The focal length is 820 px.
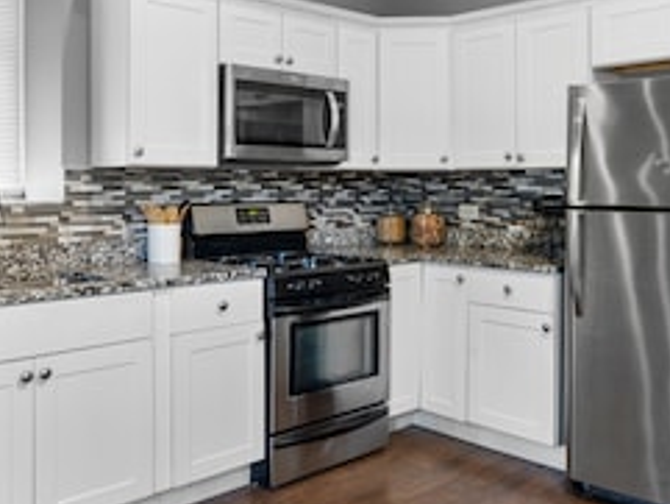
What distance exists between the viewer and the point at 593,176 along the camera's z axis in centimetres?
326

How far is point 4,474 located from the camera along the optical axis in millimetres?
2650

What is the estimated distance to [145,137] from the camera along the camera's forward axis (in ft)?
10.9

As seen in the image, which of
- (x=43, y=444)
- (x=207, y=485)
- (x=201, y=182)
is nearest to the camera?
(x=43, y=444)

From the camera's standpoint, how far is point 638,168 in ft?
10.2

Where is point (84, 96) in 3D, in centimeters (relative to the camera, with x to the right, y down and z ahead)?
(-108, -68, 346)

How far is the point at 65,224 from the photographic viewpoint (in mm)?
3437

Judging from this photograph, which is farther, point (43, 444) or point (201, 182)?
point (201, 182)

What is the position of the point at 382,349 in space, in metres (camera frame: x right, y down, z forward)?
(0.21, 0.43, 3.84)

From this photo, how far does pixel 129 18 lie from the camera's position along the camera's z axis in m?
3.24

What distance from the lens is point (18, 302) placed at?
2.63m

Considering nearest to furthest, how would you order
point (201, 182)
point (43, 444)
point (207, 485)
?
point (43, 444), point (207, 485), point (201, 182)

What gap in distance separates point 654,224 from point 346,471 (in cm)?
166

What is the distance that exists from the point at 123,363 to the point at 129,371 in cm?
4

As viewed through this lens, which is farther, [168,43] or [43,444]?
[168,43]

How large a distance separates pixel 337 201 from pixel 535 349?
1435mm

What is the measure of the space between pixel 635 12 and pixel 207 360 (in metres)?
2.33

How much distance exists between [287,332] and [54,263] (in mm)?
1014

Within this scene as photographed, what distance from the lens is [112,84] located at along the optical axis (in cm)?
331

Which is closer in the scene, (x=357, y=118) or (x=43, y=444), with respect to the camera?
(x=43, y=444)

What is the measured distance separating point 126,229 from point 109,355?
0.89m

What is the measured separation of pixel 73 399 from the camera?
281cm

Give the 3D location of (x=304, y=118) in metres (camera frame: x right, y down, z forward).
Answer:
(-0.15, -0.65, 3.91)
